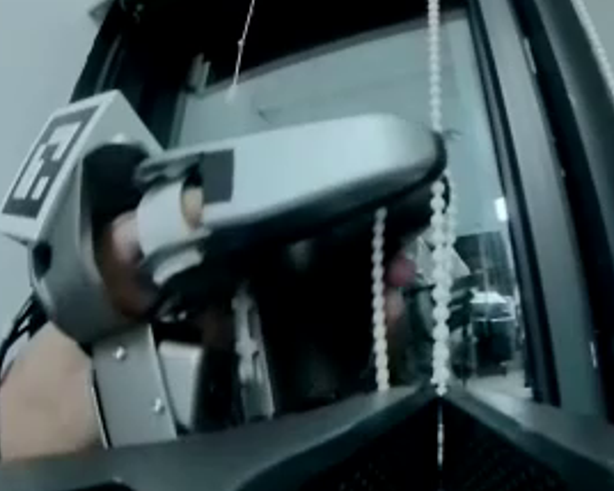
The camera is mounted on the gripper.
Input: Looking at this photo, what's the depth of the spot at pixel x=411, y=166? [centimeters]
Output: 10 centimeters
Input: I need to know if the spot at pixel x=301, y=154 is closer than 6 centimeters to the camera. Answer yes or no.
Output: no
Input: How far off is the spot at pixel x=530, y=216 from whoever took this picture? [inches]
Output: 9 inches
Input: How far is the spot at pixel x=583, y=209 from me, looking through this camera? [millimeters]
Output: 203 millimeters
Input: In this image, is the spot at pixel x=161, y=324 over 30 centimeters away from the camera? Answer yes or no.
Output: no
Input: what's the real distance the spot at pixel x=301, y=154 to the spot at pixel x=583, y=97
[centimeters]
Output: 24 centimeters
